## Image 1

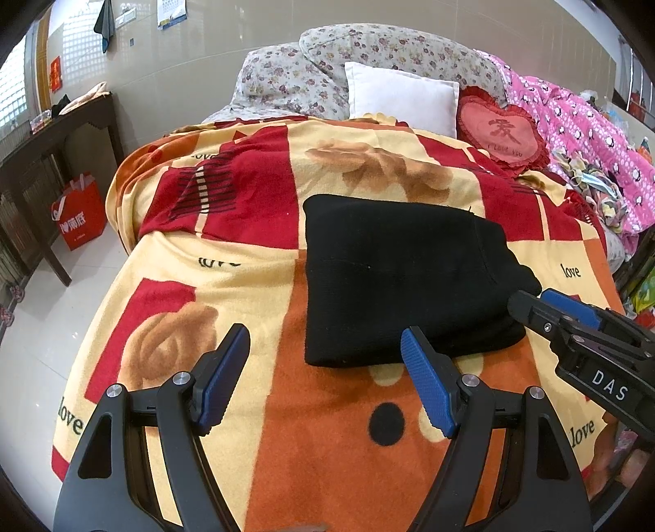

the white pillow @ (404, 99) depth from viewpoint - 63.0 cm
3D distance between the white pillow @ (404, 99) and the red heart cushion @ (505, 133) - 40.3 cm
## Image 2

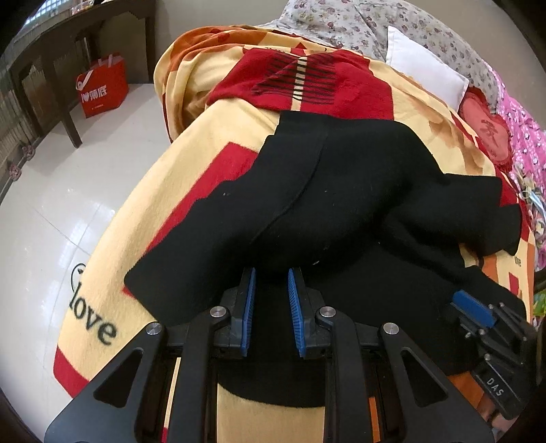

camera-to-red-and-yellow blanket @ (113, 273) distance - 11.4 cm
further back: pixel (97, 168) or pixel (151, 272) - pixel (97, 168)
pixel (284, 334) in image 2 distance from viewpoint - 10.9 cm
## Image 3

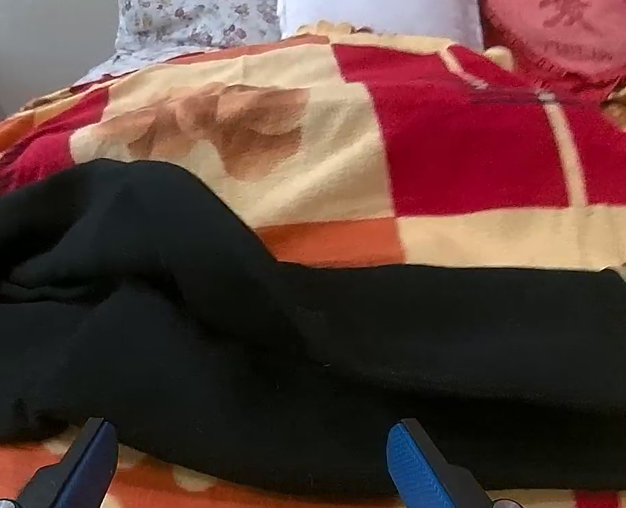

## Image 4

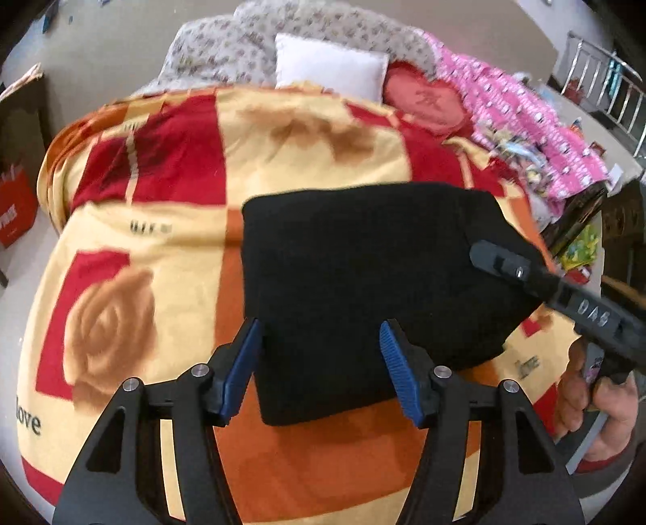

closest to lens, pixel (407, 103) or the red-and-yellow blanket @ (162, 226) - the red-and-yellow blanket @ (162, 226)
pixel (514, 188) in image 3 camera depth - 25.5 cm
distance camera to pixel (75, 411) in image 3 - 15.7 cm
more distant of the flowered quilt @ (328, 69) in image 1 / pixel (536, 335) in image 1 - the flowered quilt @ (328, 69) in image 1
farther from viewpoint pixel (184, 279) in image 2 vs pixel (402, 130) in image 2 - pixel (402, 130) in image 2
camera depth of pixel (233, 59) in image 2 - 28.6 cm
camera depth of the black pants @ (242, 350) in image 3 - 18.8 cm
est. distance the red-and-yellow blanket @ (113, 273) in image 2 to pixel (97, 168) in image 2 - 102.4 cm
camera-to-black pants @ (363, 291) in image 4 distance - 15.0 cm
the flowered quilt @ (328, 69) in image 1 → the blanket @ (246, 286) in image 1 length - 85.9 cm
